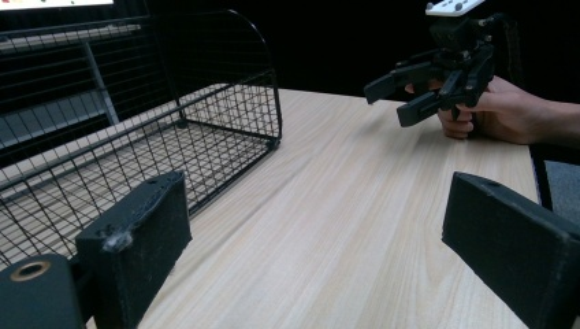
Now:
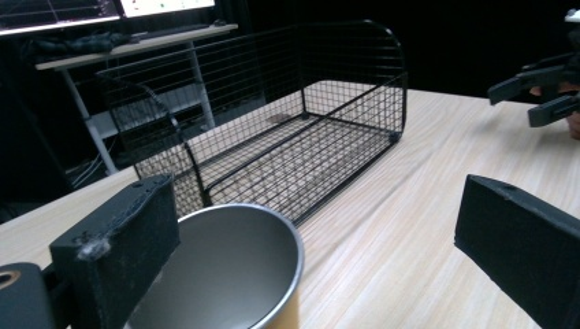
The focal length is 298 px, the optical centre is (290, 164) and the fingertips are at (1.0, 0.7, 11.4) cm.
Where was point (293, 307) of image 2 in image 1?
out of view
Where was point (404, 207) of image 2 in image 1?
[270, 223]
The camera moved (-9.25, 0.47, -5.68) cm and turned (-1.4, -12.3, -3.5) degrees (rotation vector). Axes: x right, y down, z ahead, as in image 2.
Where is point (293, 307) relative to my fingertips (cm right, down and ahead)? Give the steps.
In image 1: out of view, so can't triangulate
Depth ≈ 12.6 cm
Right of the camera = (x - centre x) * depth / focal length = (293 - 290) * 12.6 / 298 = 0.1 cm
Down from the camera = (y - centre y) * depth / focal length = (307 - 164) * 12.6 / 298 = 6.0 cm
From the fingertips = (right, down, depth) - fingertips = (0.1, 6.0, 12.6) - (1.0, 0.7, 11.4) = (-0.9, 5.3, 1.2) cm
Between the fingers? no
